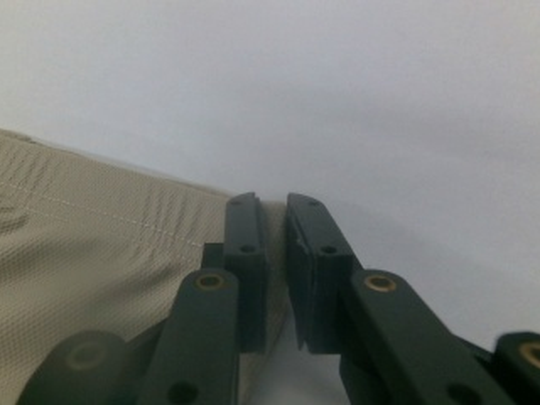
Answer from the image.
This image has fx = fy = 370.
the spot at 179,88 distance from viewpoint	15.3 cm
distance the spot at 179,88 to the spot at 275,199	7.2 cm
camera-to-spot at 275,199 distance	11.6 cm
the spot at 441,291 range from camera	10.9 cm
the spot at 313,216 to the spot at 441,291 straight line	4.7 cm
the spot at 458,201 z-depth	12.3 cm
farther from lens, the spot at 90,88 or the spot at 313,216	The spot at 90,88
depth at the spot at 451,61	15.4 cm
